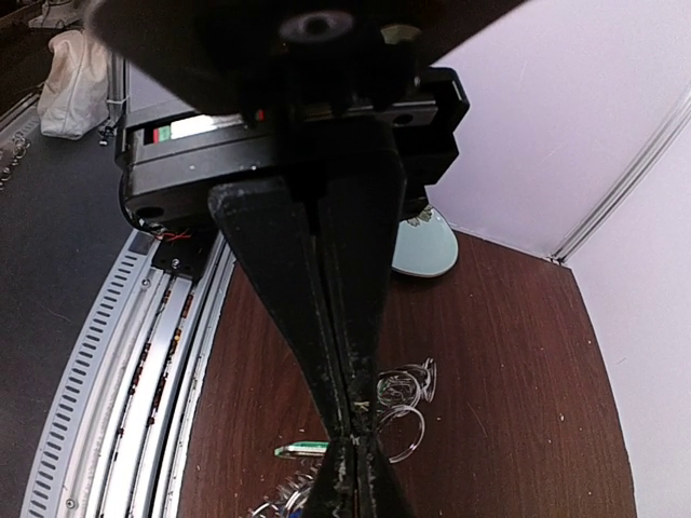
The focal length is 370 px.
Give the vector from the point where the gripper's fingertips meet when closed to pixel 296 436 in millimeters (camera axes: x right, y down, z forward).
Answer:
(-60, 138, 266)

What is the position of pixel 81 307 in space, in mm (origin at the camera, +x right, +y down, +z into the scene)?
(-320, 60, 353)

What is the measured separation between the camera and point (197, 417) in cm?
33.6

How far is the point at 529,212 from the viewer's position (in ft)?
2.38

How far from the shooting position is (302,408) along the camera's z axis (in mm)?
382

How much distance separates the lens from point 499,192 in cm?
69.6

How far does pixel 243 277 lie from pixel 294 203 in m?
0.41

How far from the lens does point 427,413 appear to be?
42.3cm

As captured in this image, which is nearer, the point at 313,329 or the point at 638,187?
the point at 313,329

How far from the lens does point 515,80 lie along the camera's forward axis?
1.716 ft

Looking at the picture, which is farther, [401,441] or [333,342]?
[401,441]

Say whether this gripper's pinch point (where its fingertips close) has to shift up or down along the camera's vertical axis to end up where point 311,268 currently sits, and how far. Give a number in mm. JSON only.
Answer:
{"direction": "up", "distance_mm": 52}

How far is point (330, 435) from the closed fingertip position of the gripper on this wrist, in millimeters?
9

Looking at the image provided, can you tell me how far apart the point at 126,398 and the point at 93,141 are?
46.4 centimetres

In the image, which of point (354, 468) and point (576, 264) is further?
point (576, 264)

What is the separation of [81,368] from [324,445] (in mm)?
280

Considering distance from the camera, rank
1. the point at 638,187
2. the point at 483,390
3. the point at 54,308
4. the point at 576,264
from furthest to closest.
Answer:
the point at 576,264
the point at 638,187
the point at 483,390
the point at 54,308

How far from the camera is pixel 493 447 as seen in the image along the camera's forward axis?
16.33 inches

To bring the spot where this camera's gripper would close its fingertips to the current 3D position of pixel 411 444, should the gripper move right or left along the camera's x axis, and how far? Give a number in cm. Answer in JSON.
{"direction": "right", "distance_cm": 7.1}

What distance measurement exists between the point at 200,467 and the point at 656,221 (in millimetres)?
840

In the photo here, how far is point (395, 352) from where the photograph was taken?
0.47 m

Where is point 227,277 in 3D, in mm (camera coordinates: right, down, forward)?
(-159, 28, 457)

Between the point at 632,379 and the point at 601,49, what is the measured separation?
0.59 meters

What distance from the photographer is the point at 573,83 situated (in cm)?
50.8

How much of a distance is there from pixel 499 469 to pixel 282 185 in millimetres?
479

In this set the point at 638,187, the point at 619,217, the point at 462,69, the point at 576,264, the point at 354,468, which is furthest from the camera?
the point at 576,264

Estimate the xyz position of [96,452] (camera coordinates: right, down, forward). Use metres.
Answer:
(-0.253, 0.196, 0.268)
